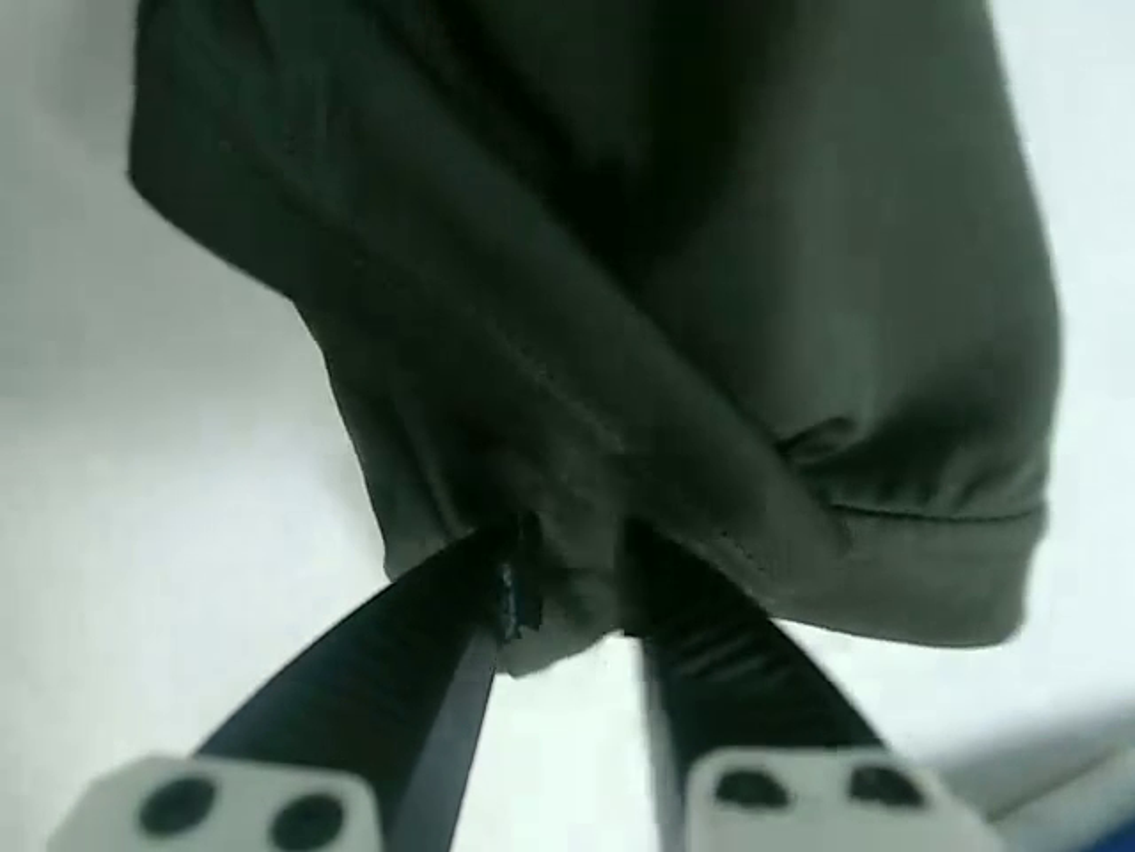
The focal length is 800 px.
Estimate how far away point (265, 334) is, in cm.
14.2
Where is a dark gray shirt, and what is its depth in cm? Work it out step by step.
Pixel: (674, 267)
Opposite edges: (314, 337), (1059, 337)
Size in the image = 1059 - 314 = 745 px
Real size ≈ 13.0 cm
Depth = focal length · real size / size in the image = 800 · 13.0 / 745 = 14.0 cm
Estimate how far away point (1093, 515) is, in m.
0.158
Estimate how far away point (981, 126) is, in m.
0.125
